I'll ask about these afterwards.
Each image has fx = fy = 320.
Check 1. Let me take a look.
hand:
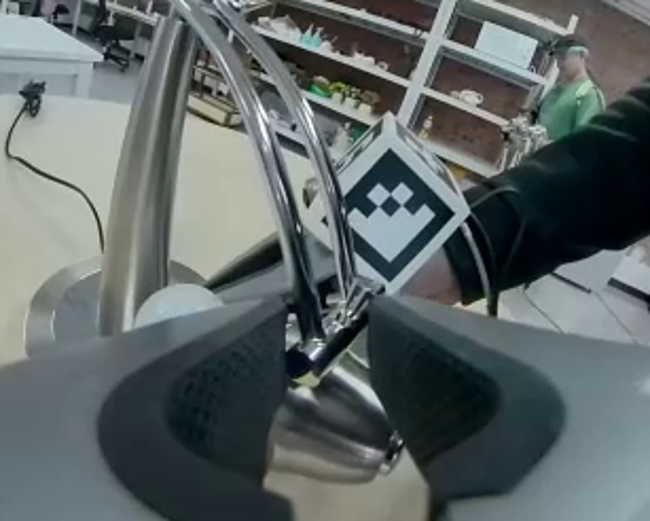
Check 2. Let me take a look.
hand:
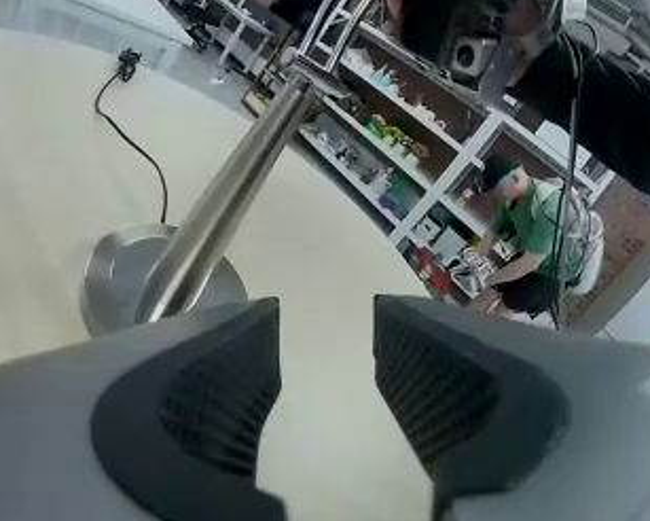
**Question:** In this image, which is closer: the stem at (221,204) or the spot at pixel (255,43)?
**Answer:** The stem at (221,204).

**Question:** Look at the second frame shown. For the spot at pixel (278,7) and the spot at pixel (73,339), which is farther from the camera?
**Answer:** The spot at pixel (278,7).

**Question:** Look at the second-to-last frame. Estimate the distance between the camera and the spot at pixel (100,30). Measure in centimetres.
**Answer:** Around 274.4 cm.

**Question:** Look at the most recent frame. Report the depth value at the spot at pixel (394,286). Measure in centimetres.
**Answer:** Around 61.3 cm.

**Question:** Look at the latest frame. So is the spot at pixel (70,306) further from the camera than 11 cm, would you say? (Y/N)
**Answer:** Y.

